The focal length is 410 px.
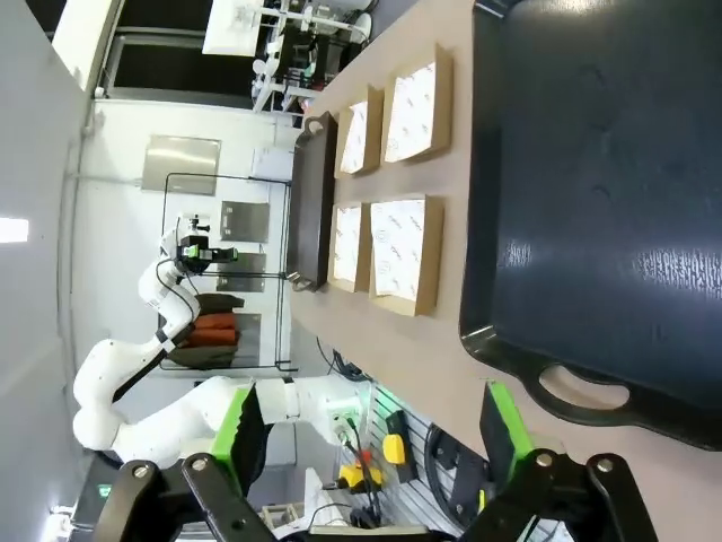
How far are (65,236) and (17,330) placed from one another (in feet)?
4.30

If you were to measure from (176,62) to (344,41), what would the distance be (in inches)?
82.24

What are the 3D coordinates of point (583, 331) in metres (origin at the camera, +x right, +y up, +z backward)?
(0.171, -0.039, -0.283)

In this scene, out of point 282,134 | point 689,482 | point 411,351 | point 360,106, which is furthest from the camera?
point 282,134

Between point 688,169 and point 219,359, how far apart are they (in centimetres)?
442.8

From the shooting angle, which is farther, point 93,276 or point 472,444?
point 93,276

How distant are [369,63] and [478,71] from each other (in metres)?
0.39

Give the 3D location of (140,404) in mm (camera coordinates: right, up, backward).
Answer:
(-2452, -1374, -3936)

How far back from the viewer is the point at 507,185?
36.7 cm

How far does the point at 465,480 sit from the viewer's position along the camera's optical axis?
0.61 meters

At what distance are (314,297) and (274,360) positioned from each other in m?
3.78

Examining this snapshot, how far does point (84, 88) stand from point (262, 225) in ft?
8.14

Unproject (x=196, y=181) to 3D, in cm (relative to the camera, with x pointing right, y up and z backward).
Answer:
(-172.8, 103.8, -396.8)

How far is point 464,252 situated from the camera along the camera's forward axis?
1.437 feet

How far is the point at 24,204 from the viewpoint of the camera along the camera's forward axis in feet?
7.76

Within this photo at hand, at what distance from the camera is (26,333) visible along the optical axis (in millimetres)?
2505

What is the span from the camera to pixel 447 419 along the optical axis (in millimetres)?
451

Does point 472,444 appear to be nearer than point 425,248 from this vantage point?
Yes

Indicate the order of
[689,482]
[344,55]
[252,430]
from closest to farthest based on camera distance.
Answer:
[252,430]
[689,482]
[344,55]

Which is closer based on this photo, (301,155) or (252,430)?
(252,430)

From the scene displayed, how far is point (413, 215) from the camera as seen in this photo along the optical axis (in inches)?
19.42

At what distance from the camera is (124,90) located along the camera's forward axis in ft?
11.60

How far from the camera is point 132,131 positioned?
3.63 metres
